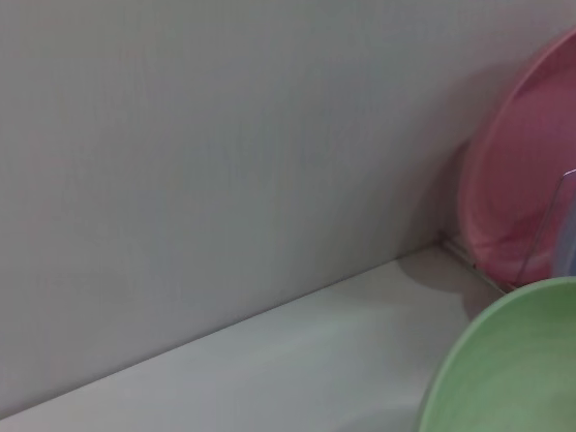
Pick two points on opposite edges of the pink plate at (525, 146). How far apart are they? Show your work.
True size ≈ 16.3 cm
Edges: (497, 279), (547, 48)
Apparent size = sqrt((547 - 497)^2 + (279 - 48)^2) = 236 px
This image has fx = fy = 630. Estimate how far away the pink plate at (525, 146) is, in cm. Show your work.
Distance = focal length * true size / apparent size = 630 * 16.3 / 236 = 43.5 cm
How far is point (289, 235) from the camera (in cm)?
44.0
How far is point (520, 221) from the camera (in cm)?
46.9
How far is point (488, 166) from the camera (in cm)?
44.5
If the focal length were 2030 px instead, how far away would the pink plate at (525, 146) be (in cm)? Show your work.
Distance = focal length * true size / apparent size = 2030 * 16.3 / 236 = 140.2 cm
